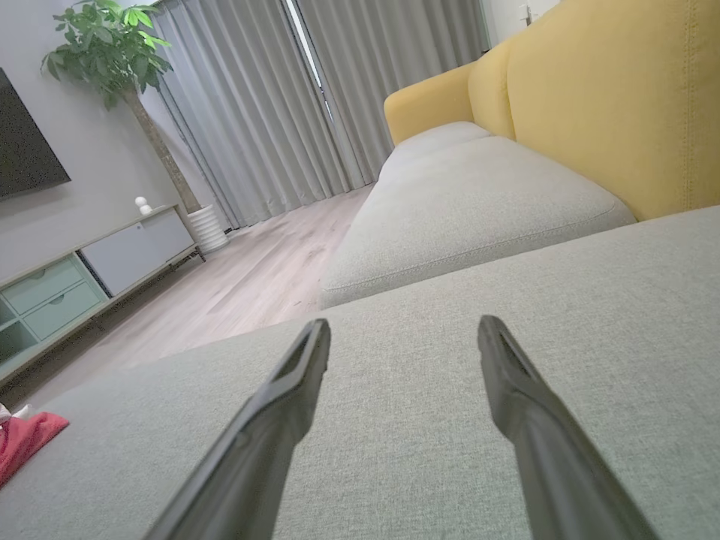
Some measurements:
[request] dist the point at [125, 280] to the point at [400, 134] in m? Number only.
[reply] 2.05
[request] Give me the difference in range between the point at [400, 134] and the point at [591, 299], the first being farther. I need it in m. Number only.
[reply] 2.47
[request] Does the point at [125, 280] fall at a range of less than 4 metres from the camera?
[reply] yes
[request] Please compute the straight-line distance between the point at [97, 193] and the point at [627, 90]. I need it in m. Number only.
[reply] 3.26
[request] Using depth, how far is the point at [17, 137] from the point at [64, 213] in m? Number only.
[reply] 0.49
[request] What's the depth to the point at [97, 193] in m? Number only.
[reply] 2.86
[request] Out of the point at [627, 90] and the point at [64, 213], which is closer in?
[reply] point at [627, 90]
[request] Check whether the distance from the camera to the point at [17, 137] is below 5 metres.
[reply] yes
